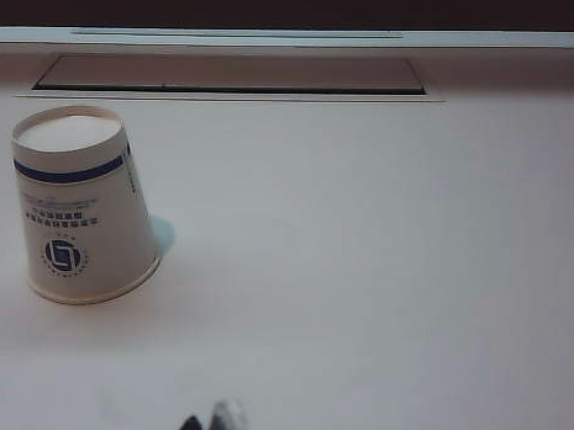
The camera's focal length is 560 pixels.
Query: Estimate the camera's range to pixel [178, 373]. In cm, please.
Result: 26.3 cm
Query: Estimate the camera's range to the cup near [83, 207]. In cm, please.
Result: 27.2 cm
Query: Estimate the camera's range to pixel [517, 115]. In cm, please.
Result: 52.1 cm
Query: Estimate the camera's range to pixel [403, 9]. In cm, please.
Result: 61.6 cm
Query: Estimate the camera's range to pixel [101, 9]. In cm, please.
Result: 60.3 cm
